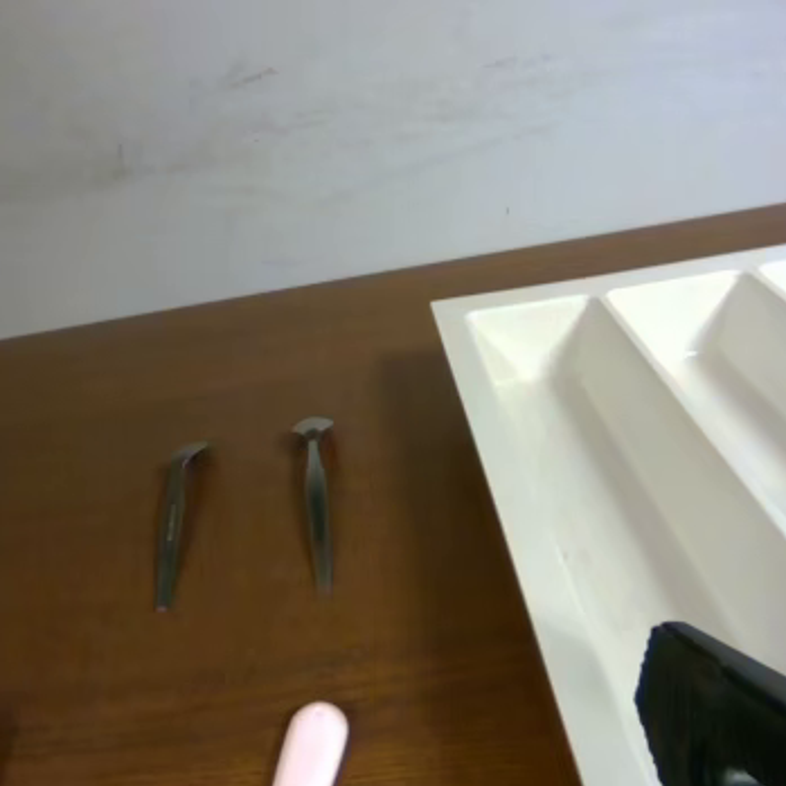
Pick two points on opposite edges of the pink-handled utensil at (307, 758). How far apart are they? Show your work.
Actual size ≈ 1.9 cm
Endpoints: (283, 752), (337, 766)
Size in the image = √((337 - 283)² + (766 - 752)²) = 56 px
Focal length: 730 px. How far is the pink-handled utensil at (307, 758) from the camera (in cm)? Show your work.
Distance from the camera = focal length × actual size / size in the image = 730 × 1.9 / 56 = 24.8 cm
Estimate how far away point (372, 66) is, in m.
0.534
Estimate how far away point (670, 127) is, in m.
0.555
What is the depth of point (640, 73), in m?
0.535
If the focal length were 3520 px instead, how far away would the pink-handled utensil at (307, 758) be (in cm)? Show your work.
Distance from the camera = focal length × actual size / size in the image = 3520 × 1.9 / 56 = 119.4 cm
